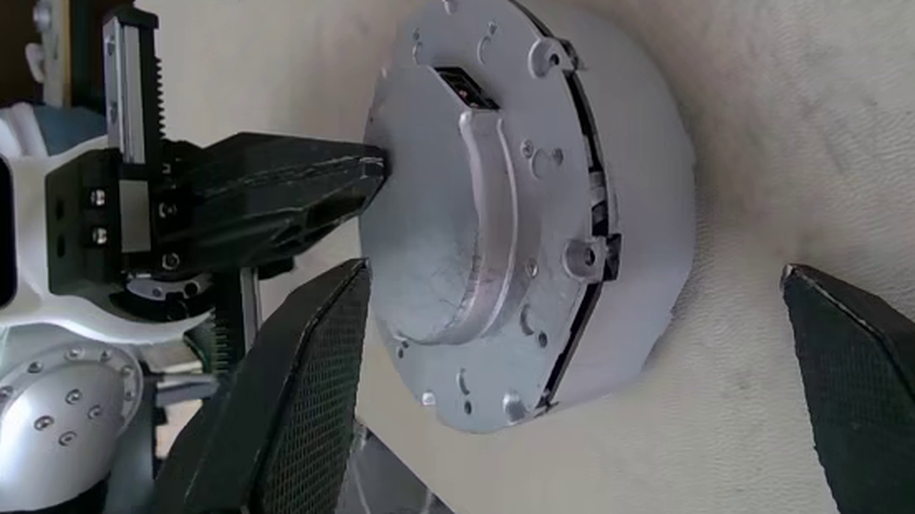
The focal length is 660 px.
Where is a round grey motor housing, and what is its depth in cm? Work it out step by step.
Pixel: (645, 204)
Edge pixels: (527, 7), (527, 421)
Span in pixels = 421 - 7 = 414 px
True span ~ 7.4 cm
Depth = focal length * true span / span in pixels = 660 * 7.4 / 414 = 11.8 cm
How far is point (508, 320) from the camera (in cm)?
12.0
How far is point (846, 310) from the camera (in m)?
0.08
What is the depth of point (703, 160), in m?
0.13
